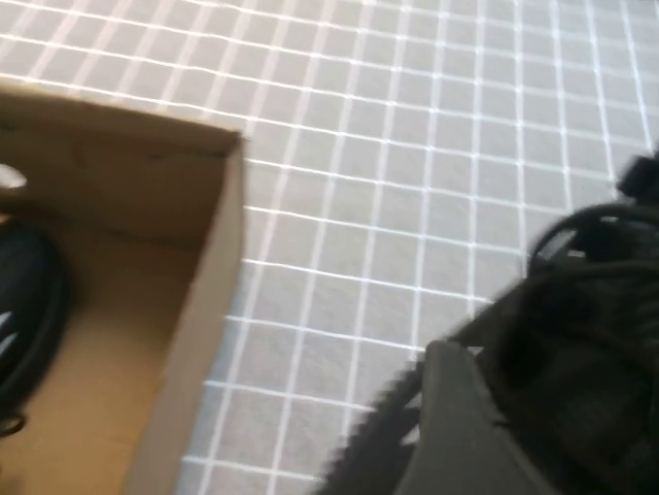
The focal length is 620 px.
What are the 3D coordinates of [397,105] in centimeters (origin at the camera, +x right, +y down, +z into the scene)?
(6.4, -13.9, 56.0)

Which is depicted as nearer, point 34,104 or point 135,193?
point 34,104

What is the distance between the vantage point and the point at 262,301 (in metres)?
0.438

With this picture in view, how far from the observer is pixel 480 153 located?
0.534m

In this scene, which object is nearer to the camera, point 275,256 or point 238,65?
point 275,256

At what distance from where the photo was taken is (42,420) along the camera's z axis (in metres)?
0.379

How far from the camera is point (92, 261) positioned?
441 mm

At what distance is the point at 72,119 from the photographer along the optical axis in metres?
0.365

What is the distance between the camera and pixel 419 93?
0.570 metres

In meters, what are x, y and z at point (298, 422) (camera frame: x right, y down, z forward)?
(-0.018, 0.101, 0.393)

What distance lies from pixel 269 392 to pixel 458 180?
0.238 metres

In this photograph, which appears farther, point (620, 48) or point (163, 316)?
point (620, 48)

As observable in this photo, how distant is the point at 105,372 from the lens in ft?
1.306

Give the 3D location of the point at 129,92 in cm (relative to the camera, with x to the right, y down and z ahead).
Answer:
(-16.9, -14.5, 53.9)

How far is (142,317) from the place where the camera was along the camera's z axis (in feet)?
1.381

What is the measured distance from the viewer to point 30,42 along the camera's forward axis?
0.563 meters

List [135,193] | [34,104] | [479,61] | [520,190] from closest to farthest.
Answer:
1. [34,104]
2. [135,193]
3. [520,190]
4. [479,61]

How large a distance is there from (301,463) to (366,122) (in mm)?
299

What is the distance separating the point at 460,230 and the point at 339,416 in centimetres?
18.0

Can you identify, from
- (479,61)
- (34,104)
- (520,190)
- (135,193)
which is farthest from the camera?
(479,61)

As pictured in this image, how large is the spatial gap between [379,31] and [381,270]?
0.915 ft

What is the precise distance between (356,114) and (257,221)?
145 mm

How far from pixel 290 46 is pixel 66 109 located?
28.3 centimetres
